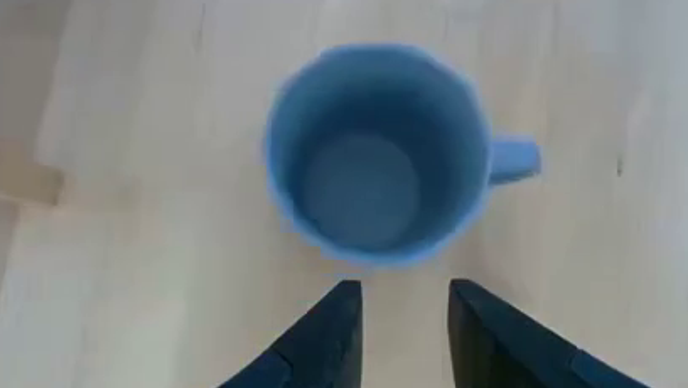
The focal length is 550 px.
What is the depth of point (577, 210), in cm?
31.7
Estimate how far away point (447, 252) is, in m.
0.307
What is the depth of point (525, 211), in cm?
31.4
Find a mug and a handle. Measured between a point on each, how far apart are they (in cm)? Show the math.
Mug: pixel (387, 162), depth ~ 30.9 cm
Handle: pixel (518, 157), depth ~ 23.6 cm
Gap in the image plane ~ 5.2 cm
Depth gap = 30.9 - 23.6 = 7.3 cm
Total distance = sqrt(gap in the image plane**2 + depth gap**2) = sqrt(5.2**2 + 7.3**2) = 9.0 cm
